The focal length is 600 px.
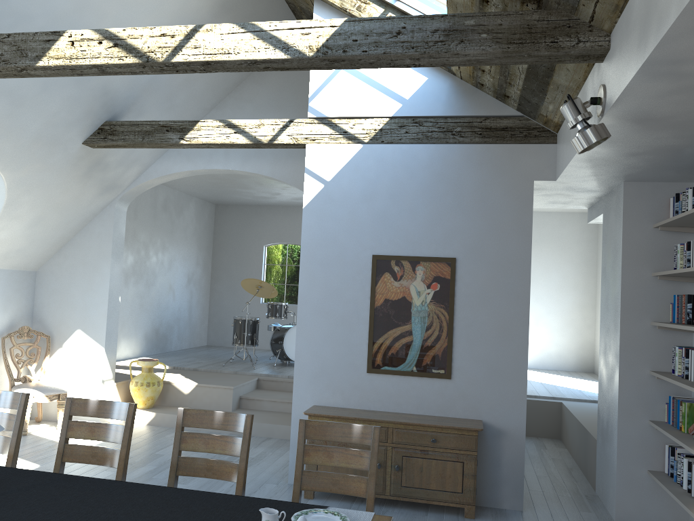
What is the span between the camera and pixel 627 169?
456cm

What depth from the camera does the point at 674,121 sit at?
3.32 meters

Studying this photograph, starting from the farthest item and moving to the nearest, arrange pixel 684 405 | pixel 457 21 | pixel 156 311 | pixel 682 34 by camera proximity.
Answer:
pixel 156 311, pixel 684 405, pixel 457 21, pixel 682 34

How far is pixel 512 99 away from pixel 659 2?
2686 mm

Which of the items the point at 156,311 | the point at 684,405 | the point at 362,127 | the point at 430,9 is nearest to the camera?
the point at 684,405

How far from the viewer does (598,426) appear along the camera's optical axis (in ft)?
18.3

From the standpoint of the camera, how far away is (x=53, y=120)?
5.51m

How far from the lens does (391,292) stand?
209 inches

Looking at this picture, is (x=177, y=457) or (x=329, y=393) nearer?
(x=177, y=457)

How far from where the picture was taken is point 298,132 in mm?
5603

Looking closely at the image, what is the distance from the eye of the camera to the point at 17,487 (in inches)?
111

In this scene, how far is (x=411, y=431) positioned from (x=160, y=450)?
2883 millimetres

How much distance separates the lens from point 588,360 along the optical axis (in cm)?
1099

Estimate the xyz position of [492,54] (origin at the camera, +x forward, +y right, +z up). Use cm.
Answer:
(335, 81, 115)

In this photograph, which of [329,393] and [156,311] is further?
[156,311]

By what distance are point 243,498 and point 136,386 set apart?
5.08 m

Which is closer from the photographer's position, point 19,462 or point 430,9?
point 430,9

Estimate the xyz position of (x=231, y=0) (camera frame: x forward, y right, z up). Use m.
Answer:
(5.80, -1.11, 2.51)

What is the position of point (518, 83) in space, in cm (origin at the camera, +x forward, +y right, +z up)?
(460, 132, 136)

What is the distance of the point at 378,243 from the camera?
17.6 ft

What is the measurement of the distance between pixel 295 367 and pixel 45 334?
3706 millimetres

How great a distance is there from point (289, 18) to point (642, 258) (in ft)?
14.5

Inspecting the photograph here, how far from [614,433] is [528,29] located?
3.41 meters
